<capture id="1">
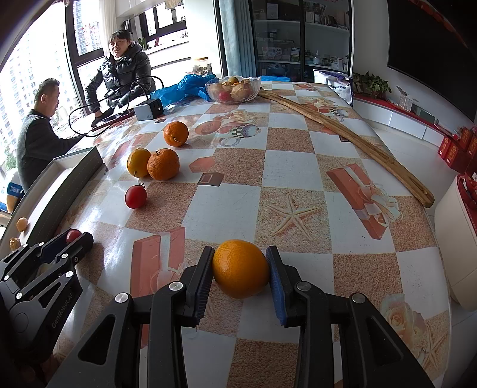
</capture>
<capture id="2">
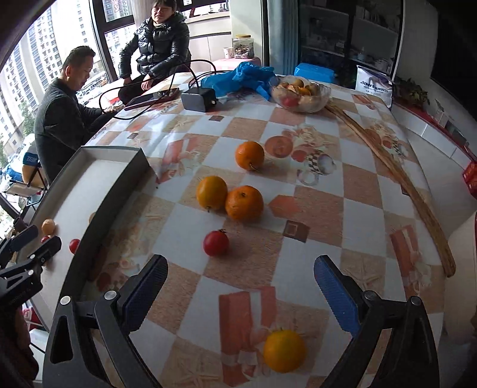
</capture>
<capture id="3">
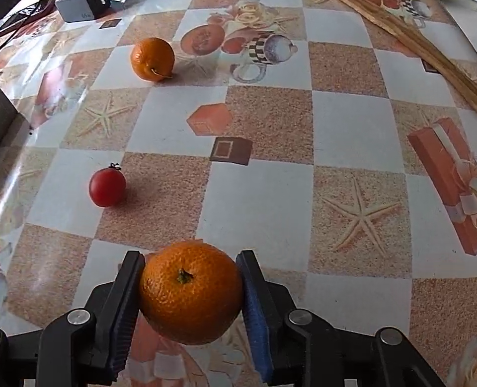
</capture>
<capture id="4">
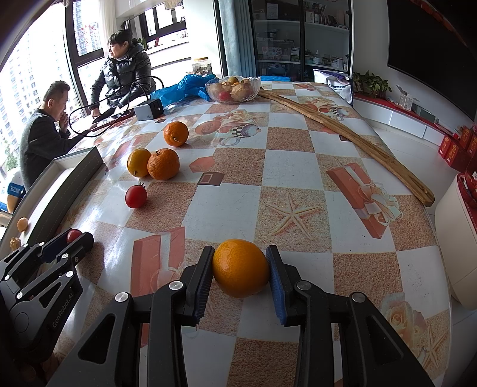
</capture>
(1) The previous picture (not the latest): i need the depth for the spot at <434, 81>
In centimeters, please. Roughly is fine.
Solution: approximately 21 centimeters
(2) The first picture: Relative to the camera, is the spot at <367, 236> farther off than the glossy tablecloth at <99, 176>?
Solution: no
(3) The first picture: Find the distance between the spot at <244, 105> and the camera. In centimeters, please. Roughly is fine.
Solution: approximately 34 centimeters
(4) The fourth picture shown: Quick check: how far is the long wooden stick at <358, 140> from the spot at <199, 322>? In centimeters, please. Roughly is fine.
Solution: approximately 27 centimeters
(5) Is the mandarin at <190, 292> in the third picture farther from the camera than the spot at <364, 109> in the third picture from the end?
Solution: no
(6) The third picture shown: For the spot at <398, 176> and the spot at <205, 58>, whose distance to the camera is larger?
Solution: the spot at <205, 58>
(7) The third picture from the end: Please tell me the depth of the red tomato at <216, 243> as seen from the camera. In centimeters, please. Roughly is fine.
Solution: approximately 16 centimeters
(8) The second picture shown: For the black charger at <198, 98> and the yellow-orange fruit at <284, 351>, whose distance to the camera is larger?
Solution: the black charger
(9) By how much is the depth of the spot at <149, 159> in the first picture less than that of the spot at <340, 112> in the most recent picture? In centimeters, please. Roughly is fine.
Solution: 11 centimeters
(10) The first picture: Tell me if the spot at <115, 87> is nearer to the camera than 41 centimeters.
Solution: no
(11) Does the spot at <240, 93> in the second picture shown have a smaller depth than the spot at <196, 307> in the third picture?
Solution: no
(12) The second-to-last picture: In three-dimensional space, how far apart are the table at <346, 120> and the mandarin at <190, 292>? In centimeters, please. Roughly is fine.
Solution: approximately 16 centimeters
